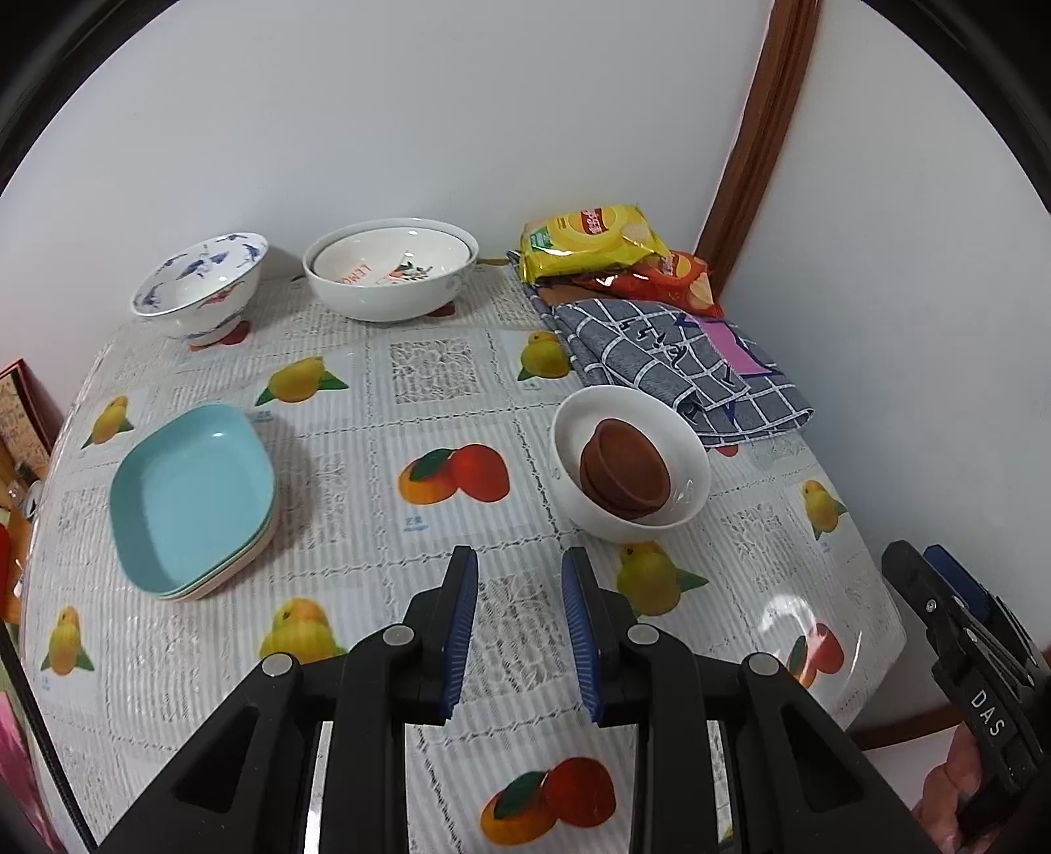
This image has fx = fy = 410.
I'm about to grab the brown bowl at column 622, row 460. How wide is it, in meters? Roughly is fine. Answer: About 0.07 meters
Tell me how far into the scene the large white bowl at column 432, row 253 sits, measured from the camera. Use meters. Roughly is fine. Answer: About 0.45 meters
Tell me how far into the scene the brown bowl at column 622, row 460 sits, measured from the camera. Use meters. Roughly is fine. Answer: About 0.28 meters
